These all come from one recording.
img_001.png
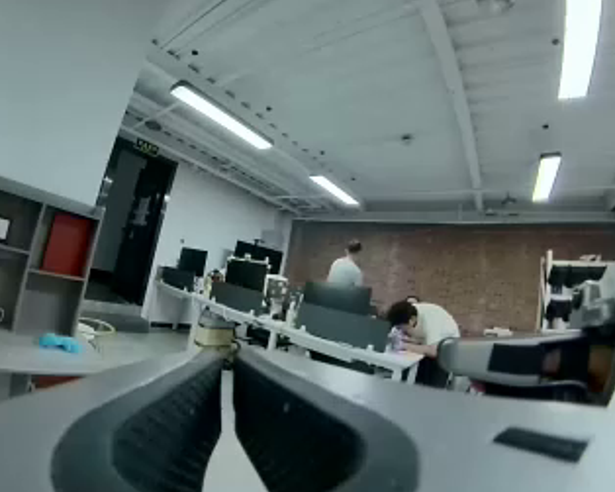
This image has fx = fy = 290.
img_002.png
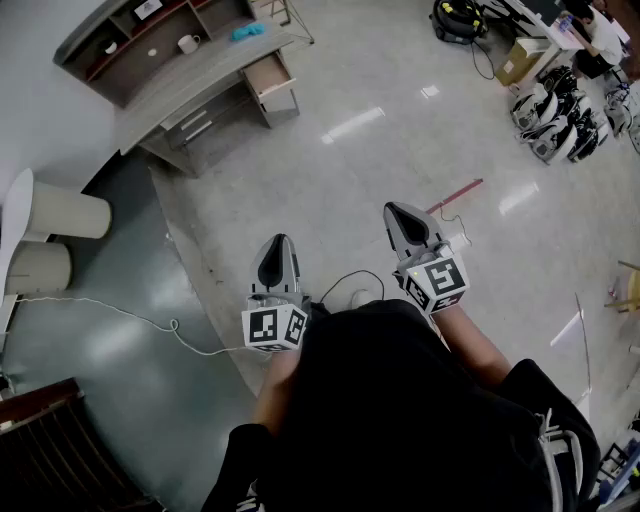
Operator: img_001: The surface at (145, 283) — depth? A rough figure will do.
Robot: roughly 396 cm
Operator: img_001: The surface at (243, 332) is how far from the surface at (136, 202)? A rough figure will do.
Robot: roughly 270 cm
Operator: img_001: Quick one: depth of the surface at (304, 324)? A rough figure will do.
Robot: roughly 265 cm
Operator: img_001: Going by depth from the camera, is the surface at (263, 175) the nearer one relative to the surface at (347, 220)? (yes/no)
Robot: yes
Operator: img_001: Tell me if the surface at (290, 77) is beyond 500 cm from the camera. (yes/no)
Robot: no
